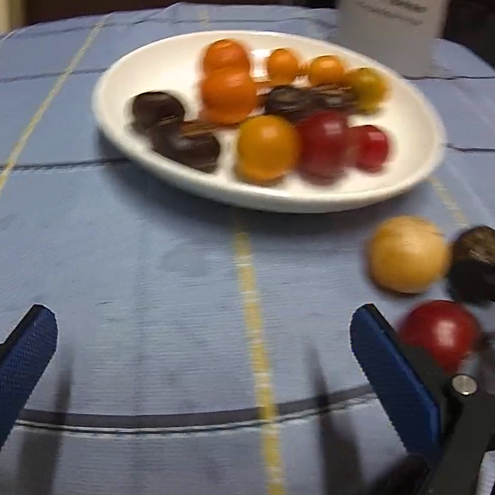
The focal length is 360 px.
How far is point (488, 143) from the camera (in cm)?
27.5
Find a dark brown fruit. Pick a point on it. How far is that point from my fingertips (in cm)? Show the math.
Where the fingertips would meet: at (202, 303), depth ≈ 13.1 cm
Dark brown fruit: at (154, 109), depth ≈ 22.2 cm
Ahead = object depth − fingertip depth = 22.2 − 13.1 = 9.1 cm
Right of the fingertips ≈ -3.0 cm
Down from the fingertips ≈ -9.8 cm
Distance = √(ahead² + right² + down²) = √(9.1² + (-3.0)² + (-9.8)²) = 13.7 cm
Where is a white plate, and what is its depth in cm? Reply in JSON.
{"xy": [167, 64], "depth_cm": 30.6}
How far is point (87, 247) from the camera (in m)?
0.187
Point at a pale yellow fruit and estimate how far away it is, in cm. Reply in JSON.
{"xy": [408, 252], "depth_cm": 15.1}
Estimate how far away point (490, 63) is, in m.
1.055
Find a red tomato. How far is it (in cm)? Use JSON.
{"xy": [441, 326], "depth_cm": 11.6}
